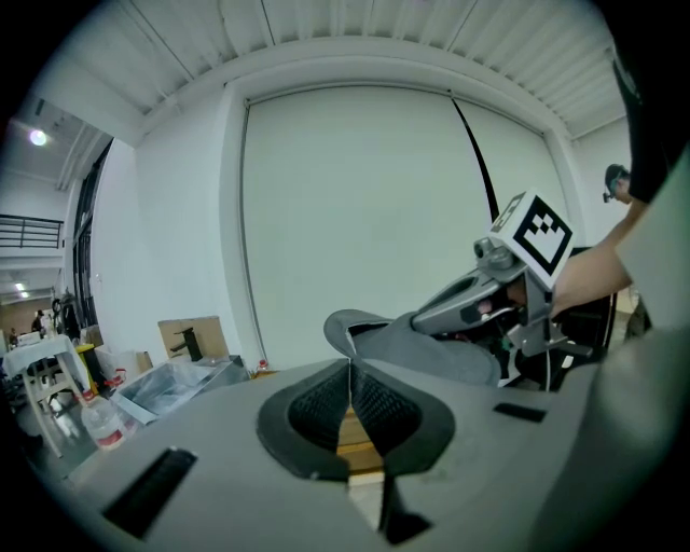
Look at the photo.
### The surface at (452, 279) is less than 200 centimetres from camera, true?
yes

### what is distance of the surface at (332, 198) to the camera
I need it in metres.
0.880 metres

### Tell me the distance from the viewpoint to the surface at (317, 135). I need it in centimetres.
86.6 centimetres

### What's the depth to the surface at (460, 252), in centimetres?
93.4 centimetres

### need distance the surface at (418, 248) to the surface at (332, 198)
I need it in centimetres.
58.1 centimetres

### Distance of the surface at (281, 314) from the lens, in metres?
0.876 metres

